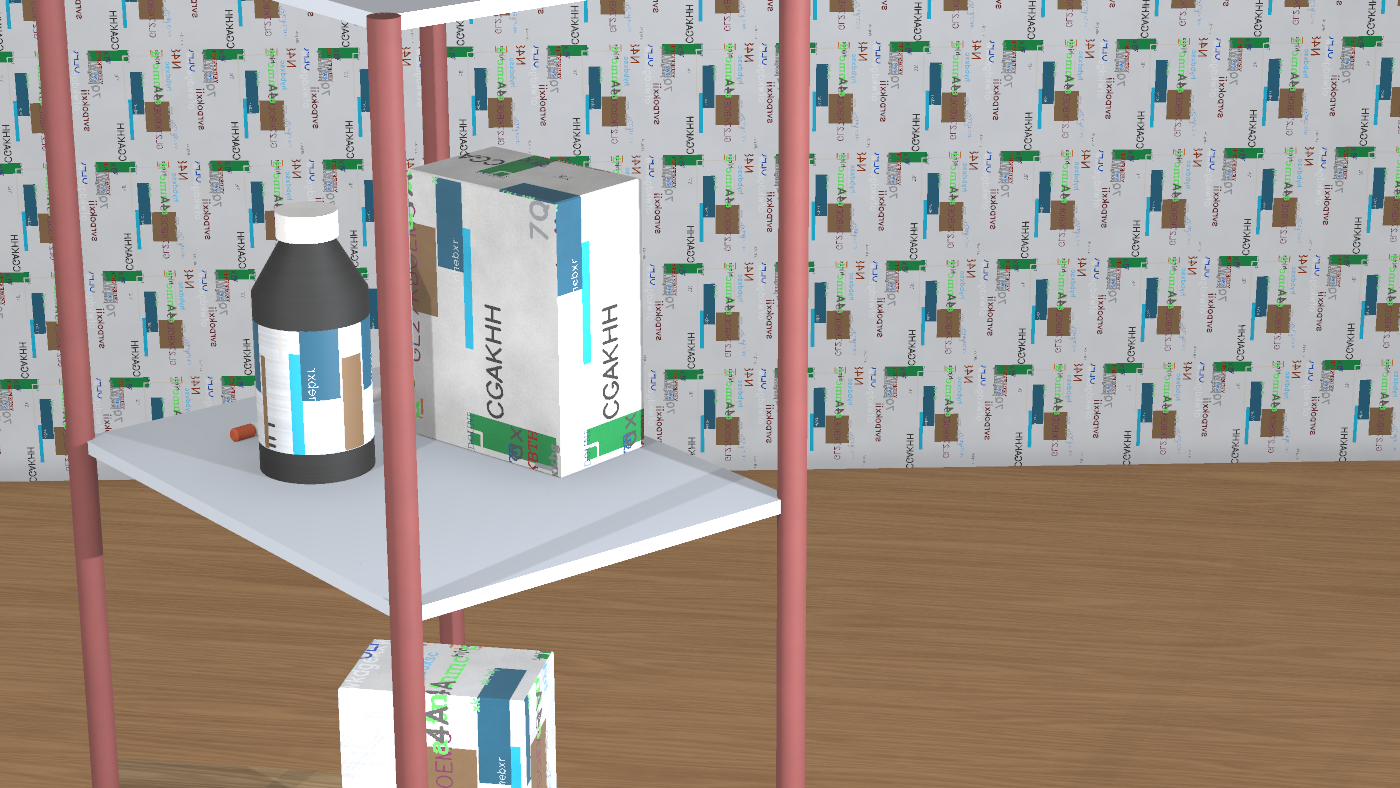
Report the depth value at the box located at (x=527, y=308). roughly 1.49 meters
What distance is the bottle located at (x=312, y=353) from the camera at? roughly 1.48 meters
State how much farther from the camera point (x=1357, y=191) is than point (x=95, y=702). roughly 2.75 meters
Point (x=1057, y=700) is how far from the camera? roughly 3.70 meters
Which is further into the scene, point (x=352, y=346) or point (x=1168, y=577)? point (x=1168, y=577)
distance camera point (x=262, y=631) roughly 3.91 meters
